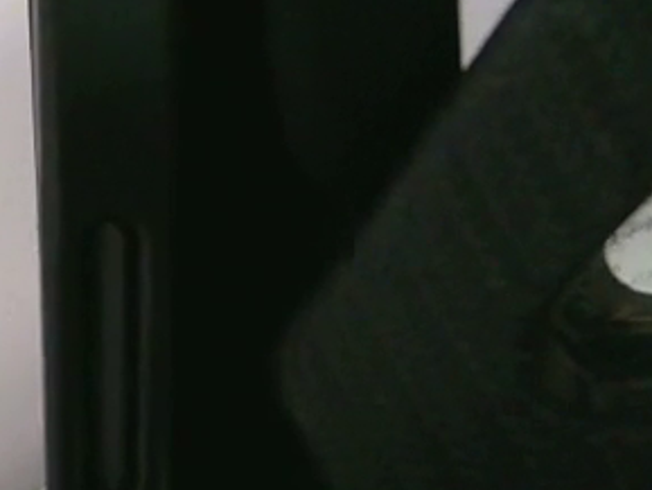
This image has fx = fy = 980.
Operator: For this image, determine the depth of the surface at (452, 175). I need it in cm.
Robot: Approx. 5.0 cm.
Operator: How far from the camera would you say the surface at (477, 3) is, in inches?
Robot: Approx. 17.6 in.
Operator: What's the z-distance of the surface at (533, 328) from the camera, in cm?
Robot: Approx. 5.0 cm.
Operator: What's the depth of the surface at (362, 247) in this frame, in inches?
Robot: Approx. 2.1 in.
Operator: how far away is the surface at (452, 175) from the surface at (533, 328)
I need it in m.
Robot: Approx. 0.008 m.
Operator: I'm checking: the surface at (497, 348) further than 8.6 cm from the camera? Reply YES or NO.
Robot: NO.
